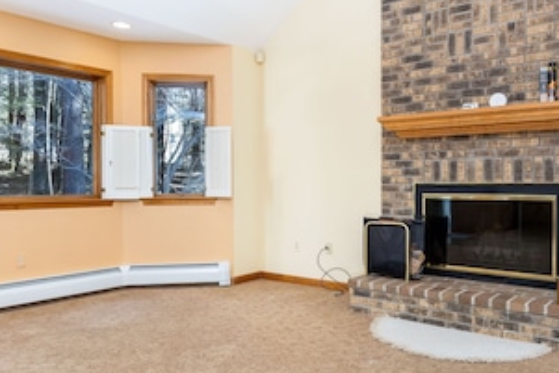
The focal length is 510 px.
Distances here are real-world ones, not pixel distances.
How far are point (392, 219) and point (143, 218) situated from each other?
253 cm

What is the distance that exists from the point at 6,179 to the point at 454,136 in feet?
12.6

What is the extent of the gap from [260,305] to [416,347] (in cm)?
158

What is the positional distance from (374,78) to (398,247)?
5.13ft

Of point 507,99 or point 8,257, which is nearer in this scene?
point 507,99

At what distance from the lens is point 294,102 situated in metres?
5.18

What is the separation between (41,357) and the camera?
3.14m

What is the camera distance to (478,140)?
151 inches

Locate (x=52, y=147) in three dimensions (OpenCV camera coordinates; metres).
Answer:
(-2.06, -0.36, 4.93)

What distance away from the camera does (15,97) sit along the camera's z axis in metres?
4.73

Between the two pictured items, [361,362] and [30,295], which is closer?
[361,362]

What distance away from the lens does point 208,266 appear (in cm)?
509

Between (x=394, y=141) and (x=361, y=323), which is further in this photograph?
(x=394, y=141)

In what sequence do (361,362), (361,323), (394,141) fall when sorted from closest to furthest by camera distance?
(361,362), (361,323), (394,141)

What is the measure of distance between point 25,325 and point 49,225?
44.1 inches

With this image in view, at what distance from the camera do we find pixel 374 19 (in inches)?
179

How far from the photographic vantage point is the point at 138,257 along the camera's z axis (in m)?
5.20

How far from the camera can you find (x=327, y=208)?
4898 mm

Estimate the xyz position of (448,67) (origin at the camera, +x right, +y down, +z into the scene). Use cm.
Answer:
(137, -95, 399)

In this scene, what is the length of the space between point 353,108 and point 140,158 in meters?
2.10

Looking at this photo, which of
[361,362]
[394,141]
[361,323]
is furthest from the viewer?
[394,141]

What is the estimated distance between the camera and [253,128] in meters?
5.40

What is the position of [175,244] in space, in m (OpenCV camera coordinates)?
(-1.02, 0.58, 5.23)
